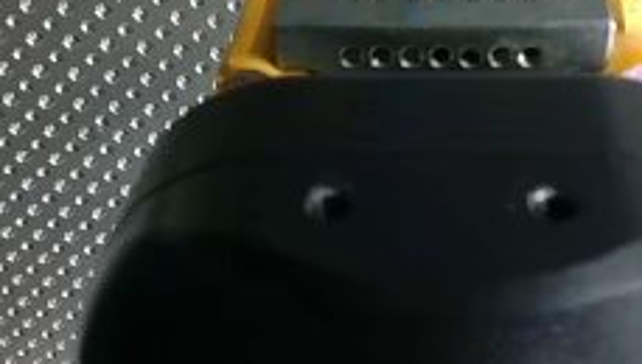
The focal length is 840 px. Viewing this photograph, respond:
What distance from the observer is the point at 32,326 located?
24.30 inches

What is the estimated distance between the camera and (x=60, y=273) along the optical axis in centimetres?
58.6

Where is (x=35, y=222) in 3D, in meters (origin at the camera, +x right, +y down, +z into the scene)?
(-0.181, 0.025, 0.562)

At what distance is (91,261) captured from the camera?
0.577 m

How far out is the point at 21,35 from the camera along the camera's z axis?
19.10 inches

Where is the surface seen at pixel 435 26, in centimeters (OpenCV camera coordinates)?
(1.6, -2.2, 11.7)

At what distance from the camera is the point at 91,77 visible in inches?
19.54

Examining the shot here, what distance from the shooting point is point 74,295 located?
596 mm

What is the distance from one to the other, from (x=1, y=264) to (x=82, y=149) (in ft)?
0.383

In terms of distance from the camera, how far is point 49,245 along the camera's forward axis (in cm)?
57.3

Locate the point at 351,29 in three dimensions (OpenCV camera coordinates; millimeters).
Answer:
(4, -22, 119)

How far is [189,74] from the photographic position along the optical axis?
1.601ft

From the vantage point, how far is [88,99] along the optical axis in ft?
1.656

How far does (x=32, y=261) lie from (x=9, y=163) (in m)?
0.078
